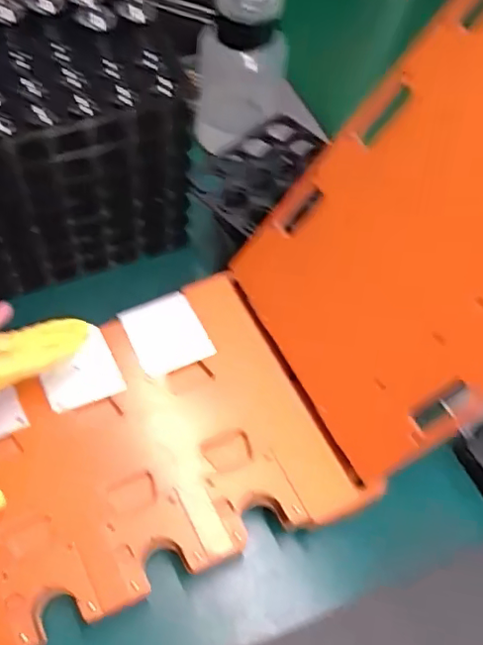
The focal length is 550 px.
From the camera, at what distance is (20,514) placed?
0.28 meters

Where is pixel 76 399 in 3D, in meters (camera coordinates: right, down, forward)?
(-0.099, 0.046, 0.321)

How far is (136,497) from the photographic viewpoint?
292 millimetres

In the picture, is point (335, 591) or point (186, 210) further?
point (186, 210)

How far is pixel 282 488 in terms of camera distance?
300mm

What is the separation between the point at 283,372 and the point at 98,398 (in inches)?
4.41

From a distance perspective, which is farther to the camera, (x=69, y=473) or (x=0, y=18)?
(x=0, y=18)

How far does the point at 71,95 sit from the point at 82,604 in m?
0.27

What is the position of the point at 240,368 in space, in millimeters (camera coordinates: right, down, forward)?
(-2, 29, 340)

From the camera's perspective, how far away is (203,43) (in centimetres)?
47.7

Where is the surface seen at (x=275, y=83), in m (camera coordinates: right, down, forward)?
(0.024, -0.185, 0.498)

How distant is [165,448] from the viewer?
1.014ft

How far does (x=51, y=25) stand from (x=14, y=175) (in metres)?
0.09

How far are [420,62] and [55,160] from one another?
191 millimetres

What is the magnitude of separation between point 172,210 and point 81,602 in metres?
0.27

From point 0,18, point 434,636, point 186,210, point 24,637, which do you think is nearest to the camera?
point 24,637

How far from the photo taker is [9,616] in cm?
24.6

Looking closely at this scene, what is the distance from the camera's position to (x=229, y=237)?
1.433ft

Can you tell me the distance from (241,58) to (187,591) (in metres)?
0.36

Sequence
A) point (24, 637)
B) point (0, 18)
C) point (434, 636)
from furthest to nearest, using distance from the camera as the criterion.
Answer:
point (0, 18), point (434, 636), point (24, 637)

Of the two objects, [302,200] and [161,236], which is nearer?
[302,200]

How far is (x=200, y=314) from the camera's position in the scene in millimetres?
359

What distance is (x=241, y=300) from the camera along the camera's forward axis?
1.188 ft
